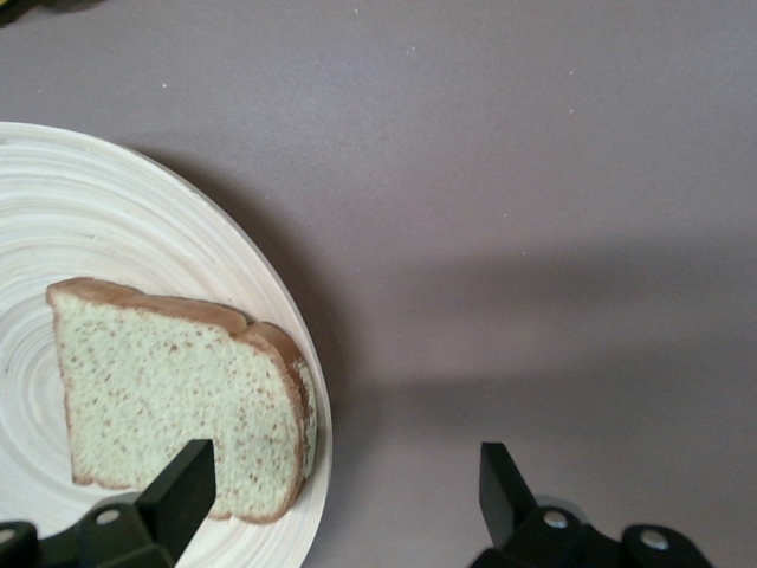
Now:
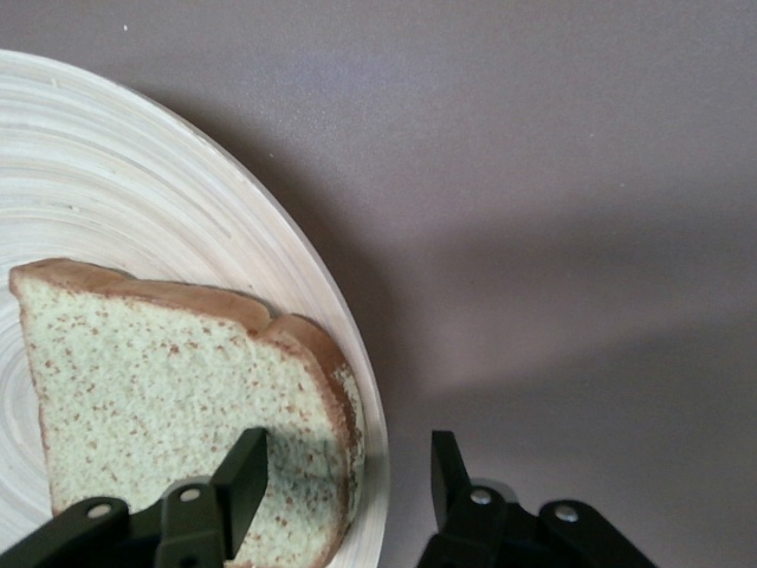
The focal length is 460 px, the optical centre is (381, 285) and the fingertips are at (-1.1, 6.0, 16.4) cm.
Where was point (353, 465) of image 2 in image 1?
[306, 432]
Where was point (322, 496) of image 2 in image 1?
[283, 456]
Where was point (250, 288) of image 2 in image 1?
[229, 301]
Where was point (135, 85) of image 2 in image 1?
[149, 153]
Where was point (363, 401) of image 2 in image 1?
[315, 386]
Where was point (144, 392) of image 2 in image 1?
[150, 380]
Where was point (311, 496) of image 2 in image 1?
[275, 456]
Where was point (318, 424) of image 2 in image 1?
[280, 401]
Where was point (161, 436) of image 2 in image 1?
[162, 414]
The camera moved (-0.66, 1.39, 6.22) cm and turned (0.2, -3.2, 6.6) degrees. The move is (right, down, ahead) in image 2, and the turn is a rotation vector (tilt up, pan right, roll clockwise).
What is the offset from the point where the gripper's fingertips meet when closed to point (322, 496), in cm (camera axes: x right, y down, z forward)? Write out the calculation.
In image 1: (283, 456)
Lens distortion: small
With the camera's turn undone = (283, 456) rotated by (-0.2, 3.2, -6.6) degrees = (330, 465)
Parallax in y = 465 - 496 = -31 px
Pixels from centre = 465 - 285 = 180 px
Depth = (focal length * move down - pixels from centre * move ahead) / parallax = (460 * 1.39 - 180 * 6.22) / (-31) = (639.4 - 1119.6) / (-31) = -480.2 / (-31) = 15.5 cm
Right of the camera = (x - centre x) * depth / focal length = (322 - 381) * 15.5 / 460 = -2.0 cm
Down from the camera = (y - centre y) * depth / focal length = (496 - 285) * 15.5 / 460 = 7.1 cm
Offset = (right, down, depth) - fingertips = (-2.0, 7.1, 15.5) - (-1.1, 6.0, 16.4) = (-0.9, 1.1, -0.9) cm
Between the fingers? maybe
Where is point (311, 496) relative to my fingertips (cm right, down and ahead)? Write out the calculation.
In image 1: (275, 456)
Lens distortion: small
With the camera's turn undone = (275, 456) rotated by (-0.2, 3.2, -6.6) degrees = (322, 466)
Parallax in y = 466 - 496 = -30 px
Pixels from centre = 466 - 285 = 181 px
Depth = (focal length * move down - pixels from centre * move ahead) / parallax = (460 * 1.39 - 181 * 6.22) / (-30) = (639.4 - 1125.82) / (-30) = -486.42 / (-30) = 16.2 cm
Right of the camera = (x - centre x) * depth / focal length = (311 - 381) * 16.2 / 460 = -2.5 cm
Down from the camera = (y - centre y) * depth / focal length = (496 - 285) * 16.2 / 460 = 7.4 cm
Offset = (right, down, depth) - fingertips = (-2.5, 7.4, 16.2) - (-1.1, 6.0, 16.4) = (-1.4, 1.4, -0.2) cm
Between the fingers? maybe
